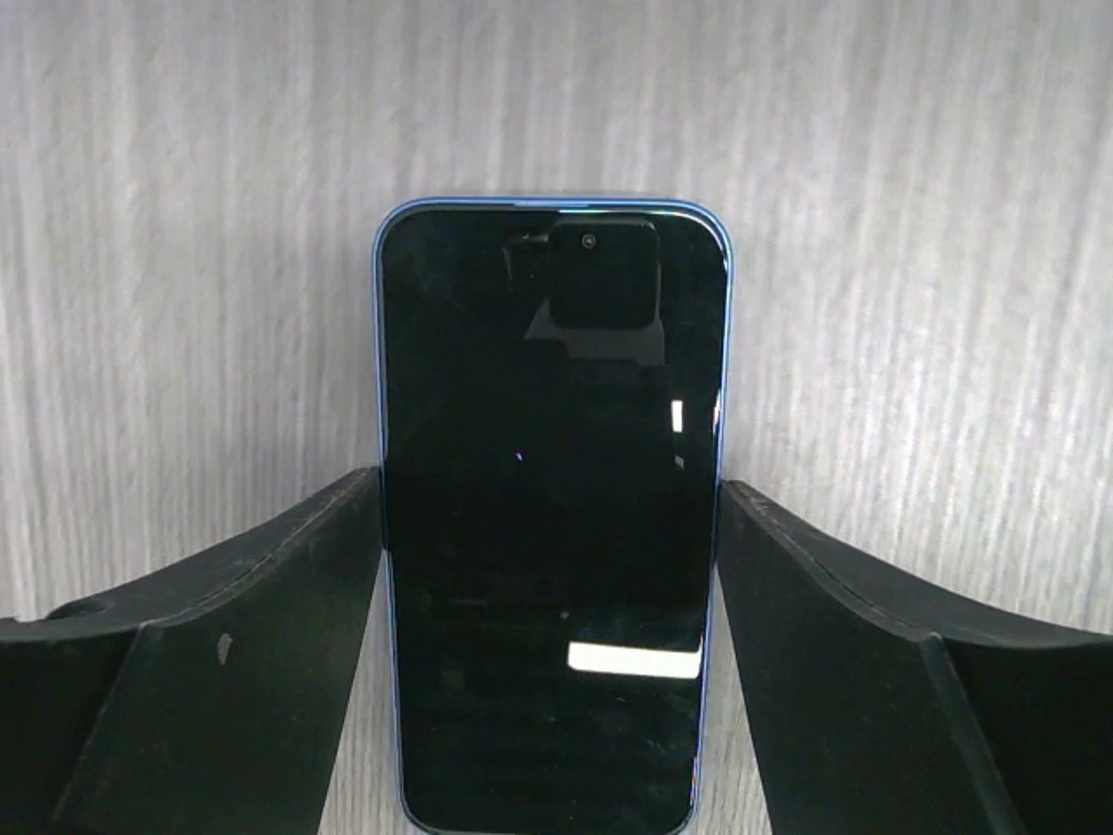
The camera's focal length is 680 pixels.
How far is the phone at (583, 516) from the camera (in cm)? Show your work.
Actual size ≈ 7.0 cm
Edges: (385, 516), (713, 516)
Apparent size = 713 − 385 = 328 px
Distance from the camera = focal length × actual size ÷ apparent size = 680 × 7.0 ÷ 328 = 14.5 cm
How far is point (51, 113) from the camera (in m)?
0.144
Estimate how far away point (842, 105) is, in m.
0.138
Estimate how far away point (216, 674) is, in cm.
7.7
